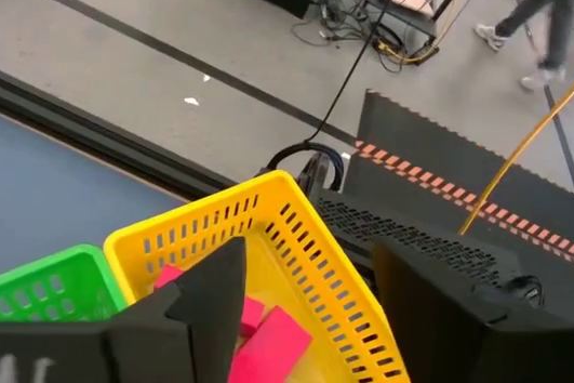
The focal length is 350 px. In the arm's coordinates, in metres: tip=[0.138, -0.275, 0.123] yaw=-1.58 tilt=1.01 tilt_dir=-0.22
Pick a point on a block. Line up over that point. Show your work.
Block: at (266, 359)
Going straight down, the gripper lands at: (227, 339)
Error right in the image: about 0.019 m
Error up in the image: about -0.013 m
Image right, in the arm's axes = (cos(yaw), sin(yaw)) = (cos(-1.58), sin(-1.58)) = (-0.009, -1.000)
Image up, in the arm's axes = (-sin(yaw), cos(yaw)) = (1.000, -0.009)
Move = error right * image right + error up * image up = 0.019 * (-0.009, -1.000) + (-0.013) * (1.000, -0.009) = (-0.013, -0.019) m
Target = tip + move = (0.138, -0.275) + (-0.013, -0.019) = (0.125, -0.294) m
Distance to move = sqrt((-0.013)^2 + (-0.019)^2) = 0.023 m
Already lined up (within 0.02 m)? 0.023 >= 0.02, so no
